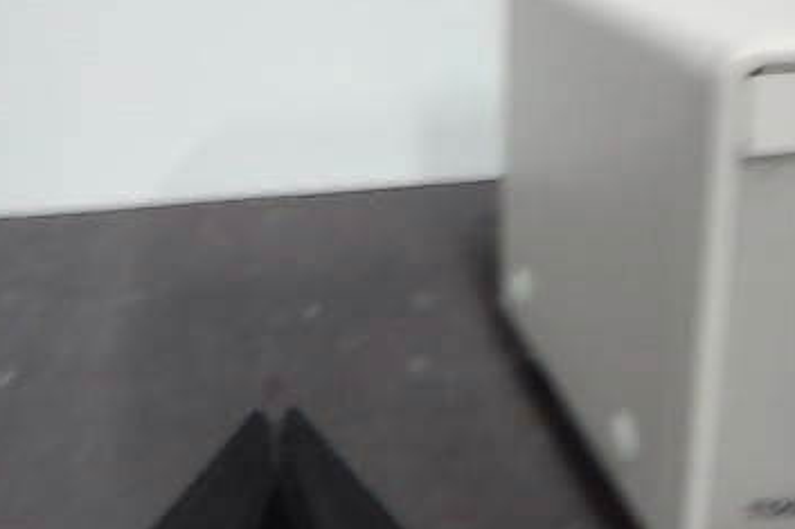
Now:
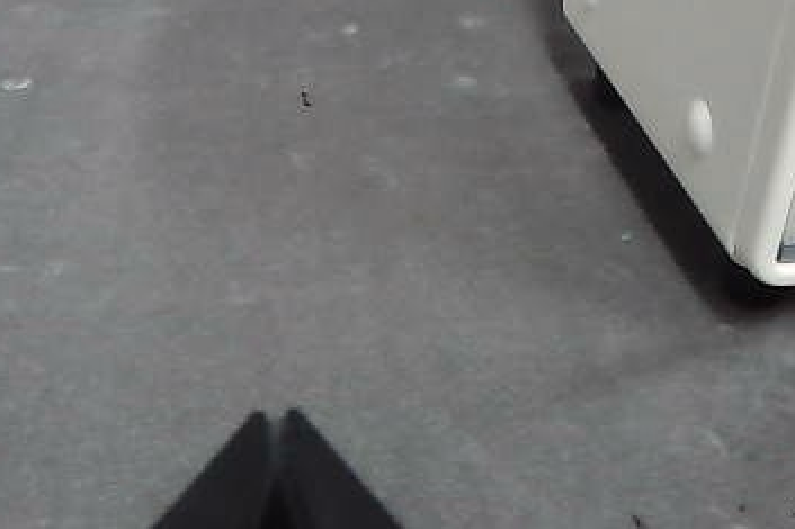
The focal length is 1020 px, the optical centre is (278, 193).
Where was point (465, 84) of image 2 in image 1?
[419, 368]
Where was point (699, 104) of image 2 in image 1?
[623, 416]
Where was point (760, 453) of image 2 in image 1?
out of view
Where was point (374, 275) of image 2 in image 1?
out of view
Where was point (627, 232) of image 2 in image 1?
[573, 525]
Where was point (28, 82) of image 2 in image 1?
[11, 376]
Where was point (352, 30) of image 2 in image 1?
[313, 312]
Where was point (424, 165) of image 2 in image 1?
[385, 457]
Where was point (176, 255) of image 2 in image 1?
out of view
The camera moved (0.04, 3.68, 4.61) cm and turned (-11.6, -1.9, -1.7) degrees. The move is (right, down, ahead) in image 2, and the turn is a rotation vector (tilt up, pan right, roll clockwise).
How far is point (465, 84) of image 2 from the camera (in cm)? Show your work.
Same point in image 1: (419, 368)
Lens distortion: small
Without the rotation = (419, 368) rotated by (11.6, 1.9, 1.7) degrees = (449, 165)
Shift in y = 165 − 84 = 81 px
Pixels from centre = 165 − 193 = -28 px
Depth = (focal length × move down − pixels from centre × move ahead) ÷ shift = (1020 × 3.68 − (-28) × 4.61) ÷ 81 = (3753.6 − (-129.08)) ÷ 81 = 3882.68 ÷ 81 = 47.9 cm
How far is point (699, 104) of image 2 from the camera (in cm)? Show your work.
Same point in image 1: (623, 416)
Lens distortion: small
Without the rotation = (623, 416) rotated by (11.6, 1.9, 1.7) degrees = (649, 218)
Shift in y = 218 − 104 = 114 px
Pixels from centre = 218 − 193 = 25 px
Depth = (focal length × move down − pixels from centre × move ahead) ÷ shift = (1020 × 3.68 − 25 × 4.61) ÷ 114 = (3753.6 − 115.25) ÷ 114 = 3638.35 ÷ 114 = 31.9 cm
